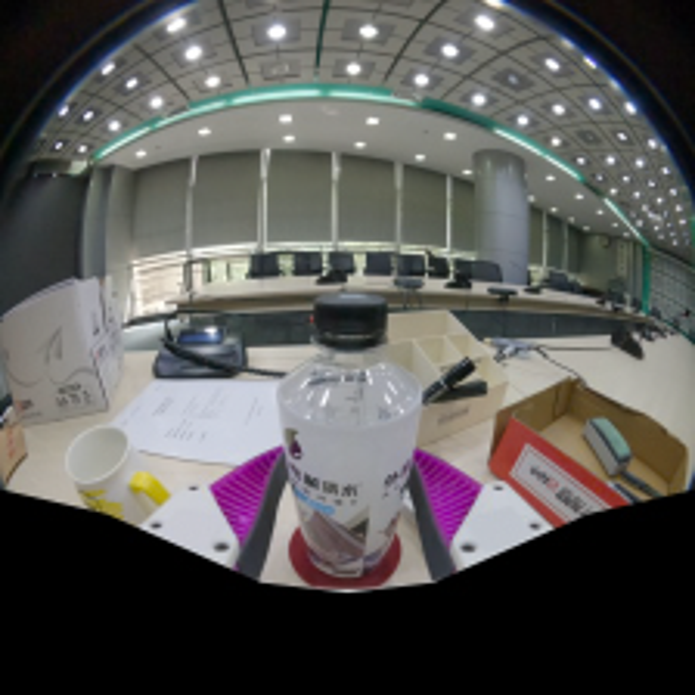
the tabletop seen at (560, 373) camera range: 47.9 centimeters.
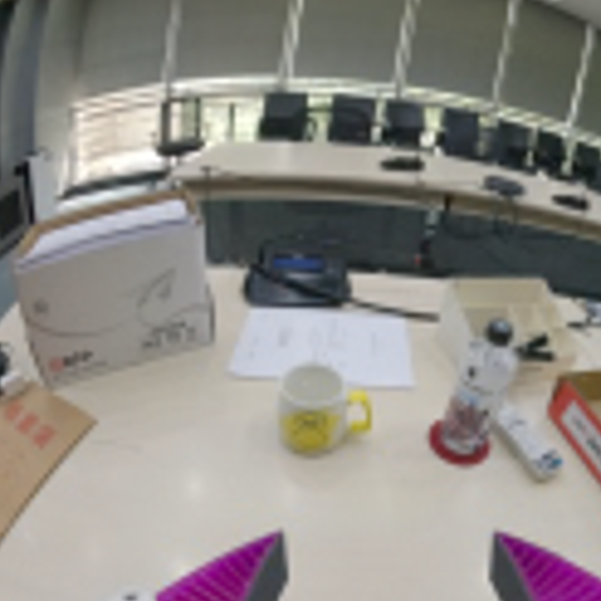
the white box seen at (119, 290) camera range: 60.2 centimeters.
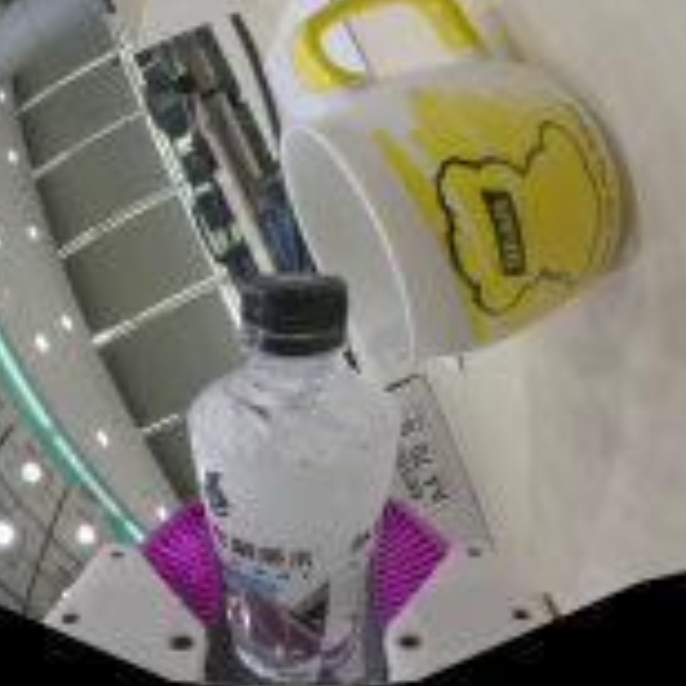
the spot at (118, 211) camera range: 433.4 centimeters.
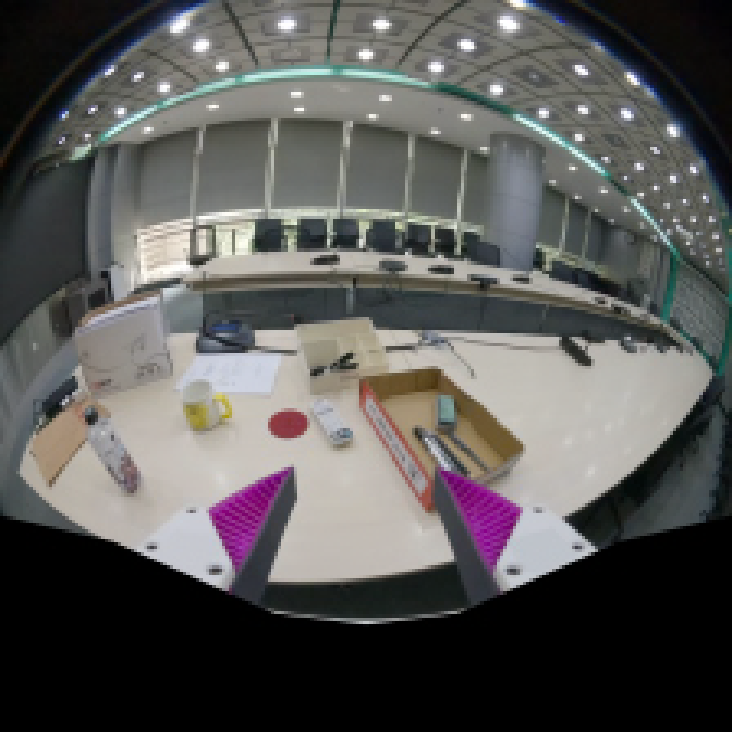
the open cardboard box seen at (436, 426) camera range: 64.2 centimeters.
